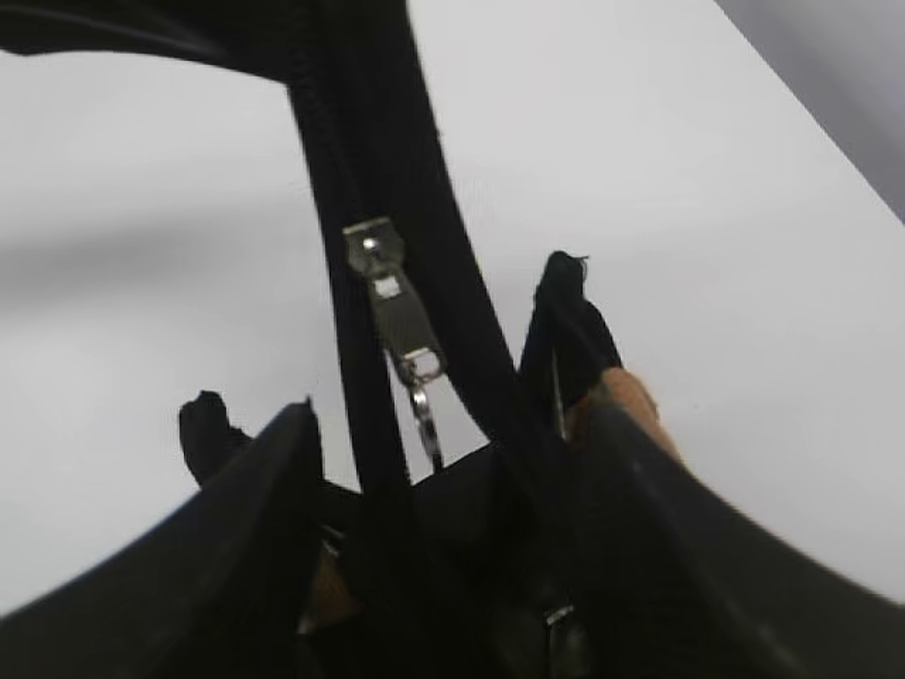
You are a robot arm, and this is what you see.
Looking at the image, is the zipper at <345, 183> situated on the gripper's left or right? Left.
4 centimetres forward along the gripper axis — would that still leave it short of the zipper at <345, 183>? No.
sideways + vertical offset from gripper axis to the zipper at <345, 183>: Left 1.8 centimetres / up 4.3 centimetres.
